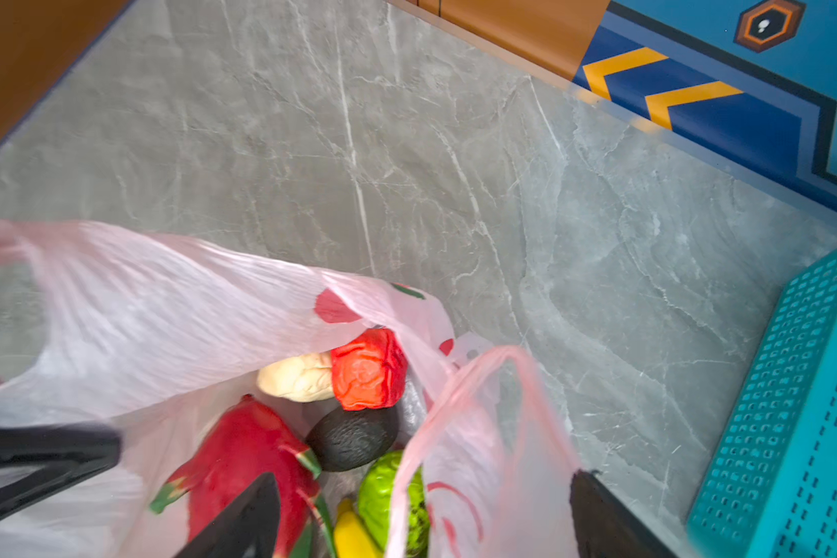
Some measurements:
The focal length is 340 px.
**Question:** If a scanner read this picture from top to bottom, which of the avocado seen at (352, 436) or the banana would get scanned first?
(A) the banana
(B) the avocado
**Answer:** (B) the avocado

**Question:** If this photo were mirrored left to right, would the part of the teal perforated basket seen at (805, 518) end up on the right half?
(A) yes
(B) no
**Answer:** (B) no

**Question:** Hand placement for shoving the avocado toward the gripper: left or right side of it, from the camera's view?
(A) right
(B) left
**Answer:** (B) left

**Question:** Which of the banana or the avocado survives longer if the picture is cropped upward from its bottom?
(A) the banana
(B) the avocado
**Answer:** (B) the avocado

